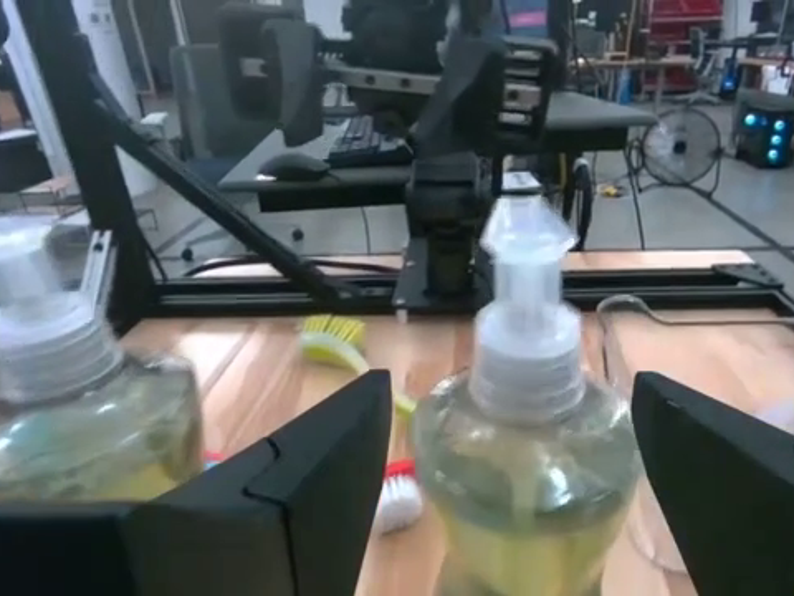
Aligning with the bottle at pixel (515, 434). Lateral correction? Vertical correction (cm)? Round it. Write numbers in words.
Right zero centimetres, then down two centimetres.
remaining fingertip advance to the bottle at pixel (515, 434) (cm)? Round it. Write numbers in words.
Two centimetres.
